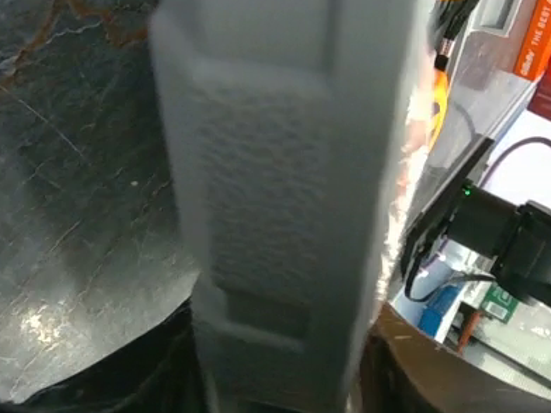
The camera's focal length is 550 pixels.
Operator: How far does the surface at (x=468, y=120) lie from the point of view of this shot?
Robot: 49.8 centimeters.
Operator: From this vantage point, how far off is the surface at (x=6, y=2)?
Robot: 10.4 centimeters.
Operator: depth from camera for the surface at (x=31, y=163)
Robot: 12.6 centimeters.
